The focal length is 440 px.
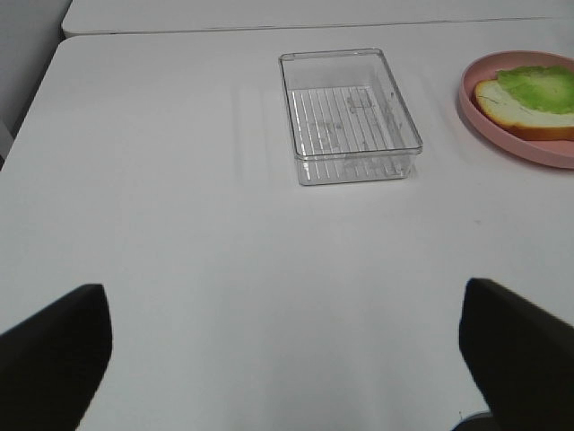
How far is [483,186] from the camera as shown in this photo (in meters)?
0.478

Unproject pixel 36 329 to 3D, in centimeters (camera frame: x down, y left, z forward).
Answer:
(2.7, 5.1, 9.1)

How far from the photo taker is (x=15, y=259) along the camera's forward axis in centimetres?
41.7

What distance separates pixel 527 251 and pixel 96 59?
0.596 metres

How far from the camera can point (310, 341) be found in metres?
0.363

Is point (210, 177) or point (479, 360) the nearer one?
point (479, 360)

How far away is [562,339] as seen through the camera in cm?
8.6

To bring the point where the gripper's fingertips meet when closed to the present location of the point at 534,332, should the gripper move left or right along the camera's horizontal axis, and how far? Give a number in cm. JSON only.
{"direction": "right", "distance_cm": 5.1}

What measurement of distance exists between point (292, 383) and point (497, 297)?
26.8cm

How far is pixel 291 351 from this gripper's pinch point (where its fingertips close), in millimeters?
254

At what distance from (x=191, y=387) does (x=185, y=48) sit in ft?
1.609

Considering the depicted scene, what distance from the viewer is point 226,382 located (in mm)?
342

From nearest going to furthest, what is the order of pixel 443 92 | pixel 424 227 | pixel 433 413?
pixel 433 413
pixel 424 227
pixel 443 92

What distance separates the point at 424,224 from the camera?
0.443m

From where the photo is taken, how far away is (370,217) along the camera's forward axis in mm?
450

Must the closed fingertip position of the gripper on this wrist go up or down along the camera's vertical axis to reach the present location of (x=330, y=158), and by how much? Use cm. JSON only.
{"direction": "up", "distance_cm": 6.9}

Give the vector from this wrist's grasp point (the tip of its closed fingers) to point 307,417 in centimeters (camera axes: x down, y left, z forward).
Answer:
(13.0, -1.6, 20.4)

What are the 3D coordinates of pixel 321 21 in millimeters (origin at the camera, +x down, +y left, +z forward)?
(-279, -58, 710)

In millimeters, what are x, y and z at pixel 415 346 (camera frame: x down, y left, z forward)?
(122, -106, 361)

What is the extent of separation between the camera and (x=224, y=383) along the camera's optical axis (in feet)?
1.119

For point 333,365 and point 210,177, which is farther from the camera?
point 210,177

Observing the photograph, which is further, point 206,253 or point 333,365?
point 206,253

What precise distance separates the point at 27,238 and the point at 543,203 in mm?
518

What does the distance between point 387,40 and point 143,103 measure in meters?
0.370

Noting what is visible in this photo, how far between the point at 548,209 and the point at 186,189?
1.232 ft

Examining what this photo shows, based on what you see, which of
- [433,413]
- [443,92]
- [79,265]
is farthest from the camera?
[443,92]

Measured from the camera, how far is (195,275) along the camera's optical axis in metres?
0.405
